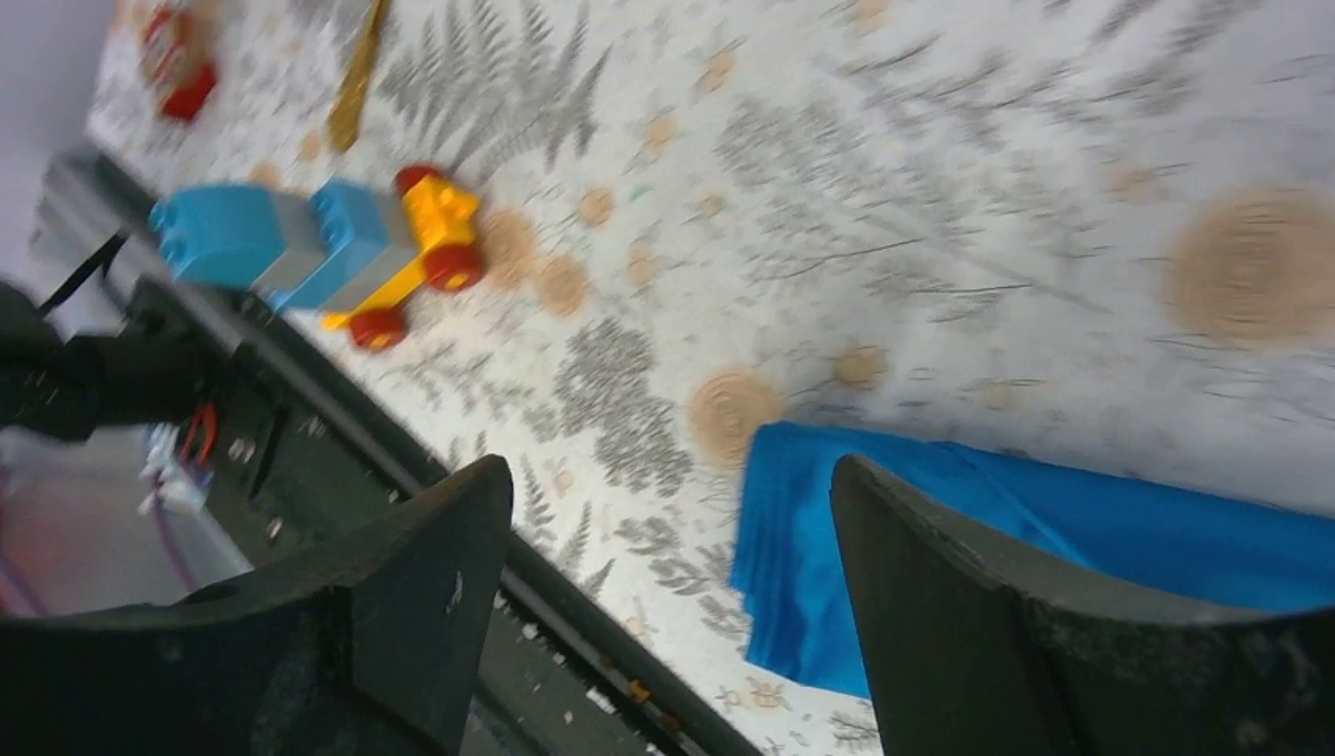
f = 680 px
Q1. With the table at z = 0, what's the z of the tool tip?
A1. 12.3cm

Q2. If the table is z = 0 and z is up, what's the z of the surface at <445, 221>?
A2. 2.6cm

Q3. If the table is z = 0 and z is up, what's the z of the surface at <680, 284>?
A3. 0.0cm

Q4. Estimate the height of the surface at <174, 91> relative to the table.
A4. 1.7cm

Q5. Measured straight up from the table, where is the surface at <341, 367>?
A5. 0.0cm

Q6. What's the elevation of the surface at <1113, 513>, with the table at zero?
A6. 1.9cm

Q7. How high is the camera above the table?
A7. 25.4cm

